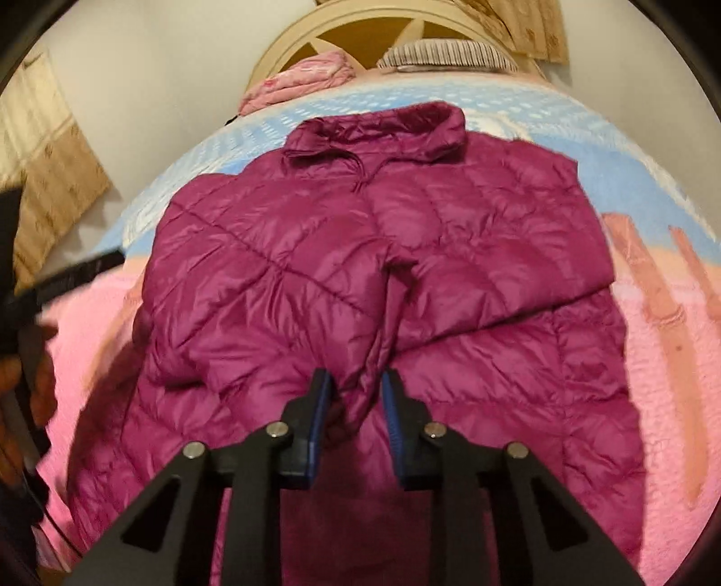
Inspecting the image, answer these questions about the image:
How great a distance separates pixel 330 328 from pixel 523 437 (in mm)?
99

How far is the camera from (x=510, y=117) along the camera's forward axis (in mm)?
362

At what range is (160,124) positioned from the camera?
128.3 centimetres

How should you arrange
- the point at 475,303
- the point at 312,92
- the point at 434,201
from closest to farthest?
the point at 475,303, the point at 434,201, the point at 312,92

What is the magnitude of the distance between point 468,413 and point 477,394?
1.1 cm

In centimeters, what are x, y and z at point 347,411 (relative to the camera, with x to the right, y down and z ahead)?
(-0.2, 4.5, 11.4)

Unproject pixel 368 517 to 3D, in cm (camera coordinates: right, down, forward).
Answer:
(0.6, 8.6, 8.9)

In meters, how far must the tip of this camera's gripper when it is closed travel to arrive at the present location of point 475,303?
0.073

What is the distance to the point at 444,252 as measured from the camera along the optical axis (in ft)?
0.530

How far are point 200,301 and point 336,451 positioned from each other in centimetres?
10.9

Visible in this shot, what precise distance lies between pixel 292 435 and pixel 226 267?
0.114 metres

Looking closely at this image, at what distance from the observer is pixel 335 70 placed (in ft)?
3.097

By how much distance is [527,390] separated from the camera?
0.353 feet

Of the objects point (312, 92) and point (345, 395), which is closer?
point (345, 395)

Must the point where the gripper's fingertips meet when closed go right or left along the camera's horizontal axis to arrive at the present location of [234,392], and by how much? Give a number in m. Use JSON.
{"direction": "left", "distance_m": 0.058}

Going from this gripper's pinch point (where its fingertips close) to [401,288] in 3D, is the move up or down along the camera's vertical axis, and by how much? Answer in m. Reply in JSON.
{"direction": "up", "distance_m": 0.045}

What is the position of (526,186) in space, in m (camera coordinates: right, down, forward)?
(0.145, -0.101, 0.181)

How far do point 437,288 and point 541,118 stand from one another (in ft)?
1.733

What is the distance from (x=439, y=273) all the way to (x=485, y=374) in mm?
63

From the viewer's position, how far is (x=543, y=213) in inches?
6.08

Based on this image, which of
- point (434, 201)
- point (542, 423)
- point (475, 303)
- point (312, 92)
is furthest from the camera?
point (312, 92)

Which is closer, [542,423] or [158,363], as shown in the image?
[542,423]

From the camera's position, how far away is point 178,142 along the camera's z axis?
1494 mm

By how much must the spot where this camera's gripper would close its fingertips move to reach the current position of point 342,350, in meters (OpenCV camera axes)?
(-0.005, -0.018, -0.014)

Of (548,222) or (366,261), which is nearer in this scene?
(366,261)

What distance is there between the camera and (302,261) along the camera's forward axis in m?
0.139

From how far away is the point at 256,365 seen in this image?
12.1cm
